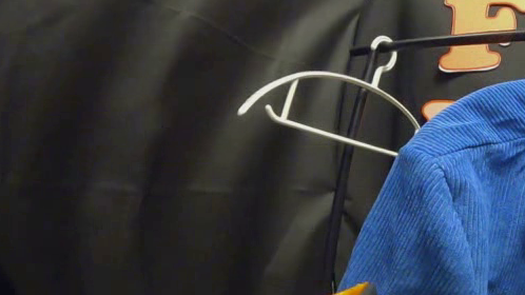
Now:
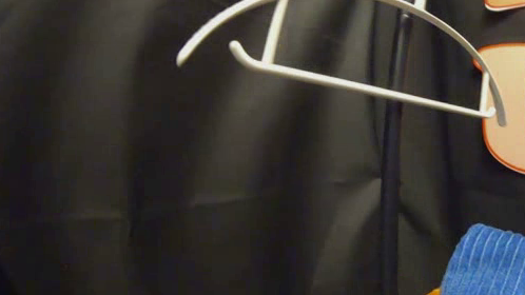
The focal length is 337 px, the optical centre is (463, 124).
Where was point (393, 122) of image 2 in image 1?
[350, 151]
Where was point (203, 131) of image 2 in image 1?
[208, 137]
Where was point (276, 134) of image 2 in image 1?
[259, 146]
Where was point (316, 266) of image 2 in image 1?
[272, 254]
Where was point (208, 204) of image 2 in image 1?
[202, 192]
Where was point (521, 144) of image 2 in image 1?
hidden
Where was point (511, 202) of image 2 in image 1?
hidden
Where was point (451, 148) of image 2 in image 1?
hidden
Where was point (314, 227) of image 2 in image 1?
[276, 222]
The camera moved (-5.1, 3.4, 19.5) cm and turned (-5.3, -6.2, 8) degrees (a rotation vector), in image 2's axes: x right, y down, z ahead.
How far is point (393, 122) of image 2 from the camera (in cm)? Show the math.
In image 1: (350, 151)
Lens distortion: too large to triangulate
Depth ≈ 31.5 cm
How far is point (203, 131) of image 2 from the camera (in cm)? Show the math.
In image 1: (208, 137)
Lens distortion: too large to triangulate
Depth ≈ 42.2 cm
